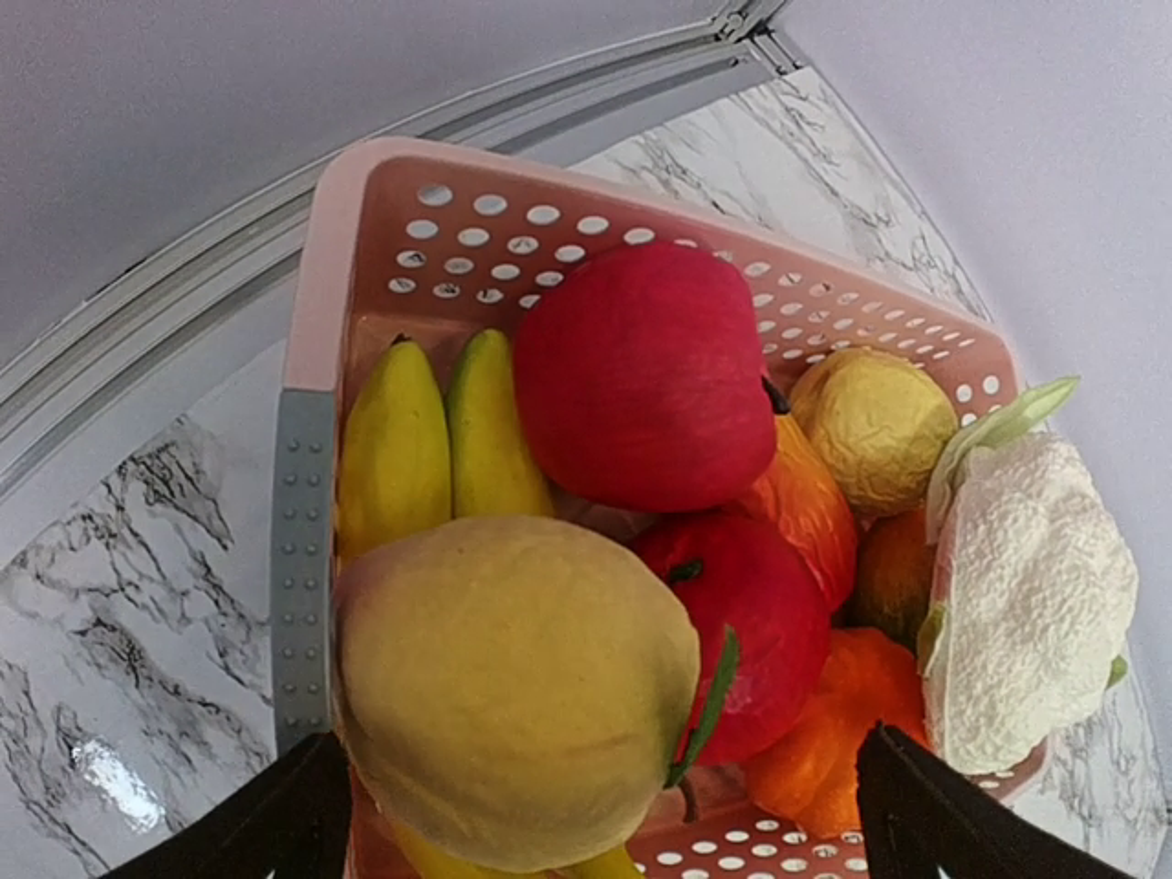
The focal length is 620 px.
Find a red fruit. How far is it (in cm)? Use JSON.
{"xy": [645, 412], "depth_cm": 14.0}
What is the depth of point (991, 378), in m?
0.25
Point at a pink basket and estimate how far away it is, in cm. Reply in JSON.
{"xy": [433, 246], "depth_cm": 16.7}
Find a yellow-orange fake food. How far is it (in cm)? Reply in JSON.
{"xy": [803, 782], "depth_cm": 17.2}
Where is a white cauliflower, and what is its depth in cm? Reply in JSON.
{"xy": [1035, 586], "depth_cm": 14.3}
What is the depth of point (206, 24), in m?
0.13
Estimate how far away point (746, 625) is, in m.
0.15
